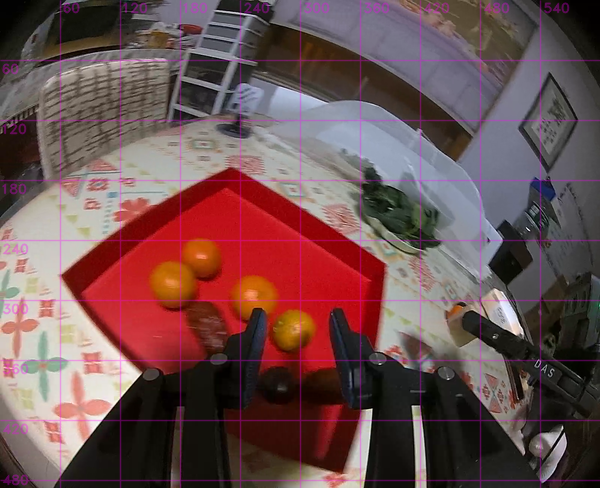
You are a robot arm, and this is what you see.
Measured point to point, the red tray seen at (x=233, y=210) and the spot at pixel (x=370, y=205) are 25cm apart.
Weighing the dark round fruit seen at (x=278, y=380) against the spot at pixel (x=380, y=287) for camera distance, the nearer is the dark round fruit seen at (x=278, y=380).
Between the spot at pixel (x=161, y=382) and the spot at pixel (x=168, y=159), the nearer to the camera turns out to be the spot at pixel (x=161, y=382).
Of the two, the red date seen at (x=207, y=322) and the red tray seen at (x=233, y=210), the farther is the red tray.
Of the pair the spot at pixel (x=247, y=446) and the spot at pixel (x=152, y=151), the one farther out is the spot at pixel (x=152, y=151).
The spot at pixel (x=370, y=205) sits 40cm from the camera.
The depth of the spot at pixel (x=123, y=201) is 20cm.
